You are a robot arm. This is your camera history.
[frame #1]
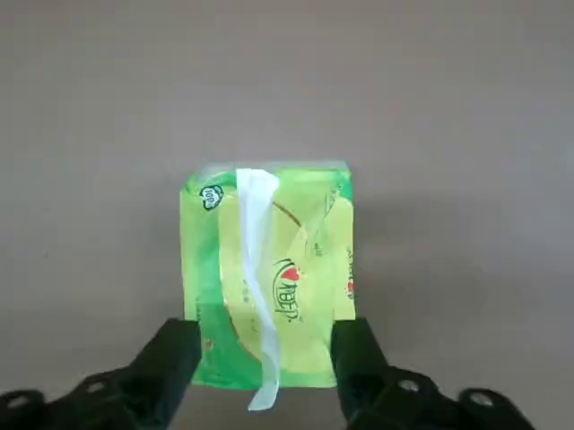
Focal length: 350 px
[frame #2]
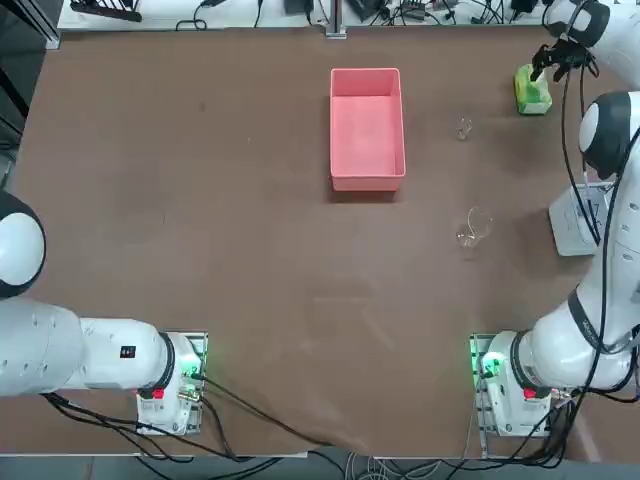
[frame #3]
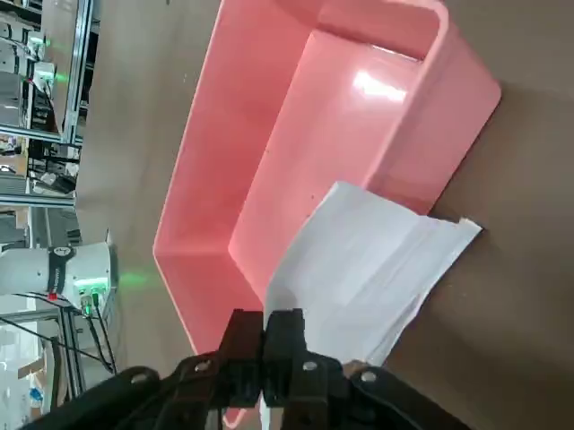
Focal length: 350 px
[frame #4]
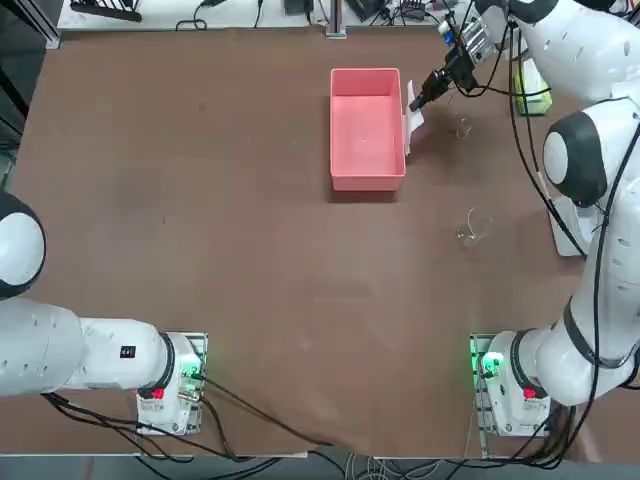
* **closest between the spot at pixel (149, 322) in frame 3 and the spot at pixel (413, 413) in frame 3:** The spot at pixel (413, 413) in frame 3
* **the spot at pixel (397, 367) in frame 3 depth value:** 277mm
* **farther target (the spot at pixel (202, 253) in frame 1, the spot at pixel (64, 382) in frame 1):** The spot at pixel (64, 382) in frame 1
